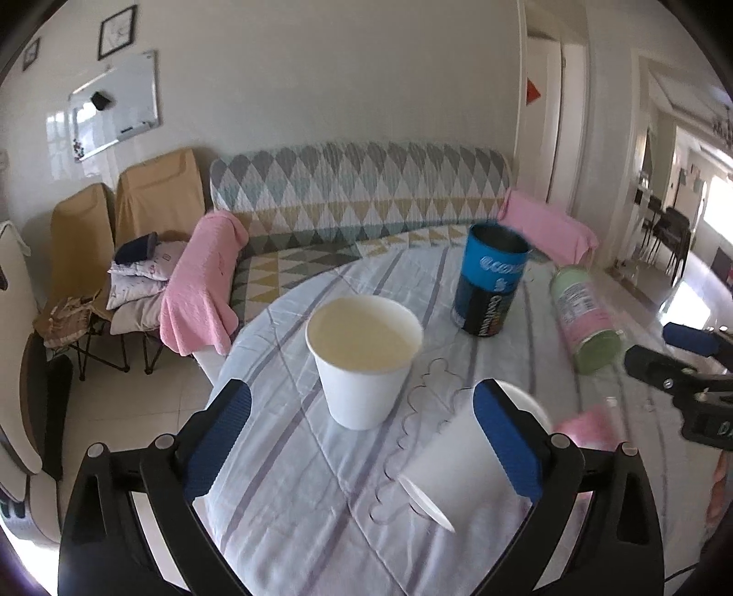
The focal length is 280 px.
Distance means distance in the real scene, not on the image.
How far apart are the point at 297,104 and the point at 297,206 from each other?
51.2cm

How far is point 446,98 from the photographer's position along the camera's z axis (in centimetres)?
119.8

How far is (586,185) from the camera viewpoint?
1.763 m

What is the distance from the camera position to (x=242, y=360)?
261 mm

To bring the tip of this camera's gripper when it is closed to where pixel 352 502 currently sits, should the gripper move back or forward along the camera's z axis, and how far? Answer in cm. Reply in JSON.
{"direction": "forward", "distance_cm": 2.8}

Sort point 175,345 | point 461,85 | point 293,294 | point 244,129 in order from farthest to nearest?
point 461,85 > point 244,129 > point 175,345 > point 293,294

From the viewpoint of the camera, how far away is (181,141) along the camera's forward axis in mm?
980

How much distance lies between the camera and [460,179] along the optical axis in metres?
1.313

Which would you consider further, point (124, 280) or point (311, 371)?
point (124, 280)

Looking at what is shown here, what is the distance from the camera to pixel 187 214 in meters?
1.088

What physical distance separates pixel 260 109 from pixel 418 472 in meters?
1.411

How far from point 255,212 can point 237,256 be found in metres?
0.208

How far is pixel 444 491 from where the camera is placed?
12.4 cm

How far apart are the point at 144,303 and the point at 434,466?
116.0cm

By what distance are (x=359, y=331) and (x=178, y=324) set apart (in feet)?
2.224

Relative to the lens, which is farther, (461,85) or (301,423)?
(461,85)

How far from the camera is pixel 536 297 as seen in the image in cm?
33.8

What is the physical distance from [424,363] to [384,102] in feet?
4.534

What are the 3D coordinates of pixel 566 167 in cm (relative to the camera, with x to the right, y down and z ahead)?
(188.4, -122.7, 184.2)

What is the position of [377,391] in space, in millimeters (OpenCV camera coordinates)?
(11, 54, 165)

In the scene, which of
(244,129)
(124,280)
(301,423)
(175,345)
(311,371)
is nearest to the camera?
(301,423)

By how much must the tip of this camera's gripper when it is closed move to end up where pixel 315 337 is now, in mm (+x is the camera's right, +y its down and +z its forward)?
(-27, -13, 38)

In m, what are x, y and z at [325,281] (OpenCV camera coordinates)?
(-0.046, -0.027, 0.370)

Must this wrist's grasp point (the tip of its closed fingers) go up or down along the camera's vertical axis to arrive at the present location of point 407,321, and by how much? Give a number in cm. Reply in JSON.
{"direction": "up", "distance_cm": 2.2}

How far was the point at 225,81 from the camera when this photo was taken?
0.881m

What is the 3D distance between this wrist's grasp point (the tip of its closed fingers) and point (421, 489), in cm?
7.6

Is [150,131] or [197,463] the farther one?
[150,131]
